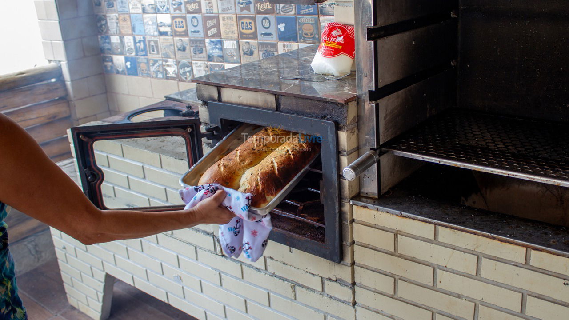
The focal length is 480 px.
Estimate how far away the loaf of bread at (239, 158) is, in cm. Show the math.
Edge pixels: (198, 184), (292, 133)
Real span: about 37.4 cm
Span in pixels = sqrt((292 - 198)^2 + (184 - 133)^2) = 107 px
Distance = focal length * real span / span in pixels = 480 * 37.4 / 107 = 167.8 cm
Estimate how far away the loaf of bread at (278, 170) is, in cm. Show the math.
Edge pixels: (251, 204), (319, 139)
Real span: about 31.1 cm
Span in pixels = sqrt((319 - 251)^2 + (204 - 139)^2) = 94 px
Distance = focal length * real span / span in pixels = 480 * 31.1 / 94 = 158.8 cm
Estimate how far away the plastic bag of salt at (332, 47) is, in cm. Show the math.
Edge pixels: (333, 22), (333, 79)
Real span: about 20.3 cm
Span in pixels = 79 - 22 = 57 px
Distance = focal length * real span / span in pixels = 480 * 20.3 / 57 = 170.9 cm
